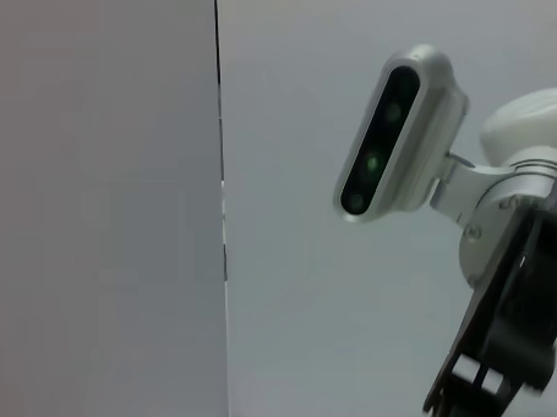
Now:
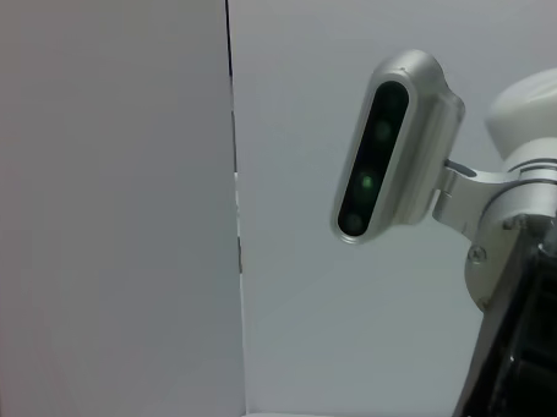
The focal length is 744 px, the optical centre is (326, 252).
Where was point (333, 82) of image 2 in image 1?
[322, 90]
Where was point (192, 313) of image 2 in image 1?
[179, 318]
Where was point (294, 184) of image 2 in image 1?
[282, 190]
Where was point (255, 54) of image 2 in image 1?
[245, 61]
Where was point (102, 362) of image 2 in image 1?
[89, 365]
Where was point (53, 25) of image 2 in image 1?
[46, 29]
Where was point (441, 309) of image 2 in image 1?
[426, 317]
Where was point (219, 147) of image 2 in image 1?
[209, 153]
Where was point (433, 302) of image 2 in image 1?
[419, 309]
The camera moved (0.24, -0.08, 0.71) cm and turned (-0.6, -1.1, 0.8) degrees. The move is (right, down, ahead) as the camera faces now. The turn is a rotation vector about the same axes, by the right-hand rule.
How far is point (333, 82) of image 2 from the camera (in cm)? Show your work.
Same point in image 1: (322, 90)
Lens distortion: small
Without the rotation = (322, 90) rotated by (0.6, 1.1, -0.8) degrees = (334, 82)
Disparity in x = 334 - 333 = 1 px, too small to triangulate
Estimated depth ≈ 87.6 cm
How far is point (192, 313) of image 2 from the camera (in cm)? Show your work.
Same point in image 1: (179, 318)
Lens distortion: small
Without the rotation = (179, 318) rotated by (0.6, 1.1, -0.8) degrees = (195, 312)
Disparity in x = 195 - 192 = 3 px, too small to triangulate
Estimated depth ≈ 79.7 cm
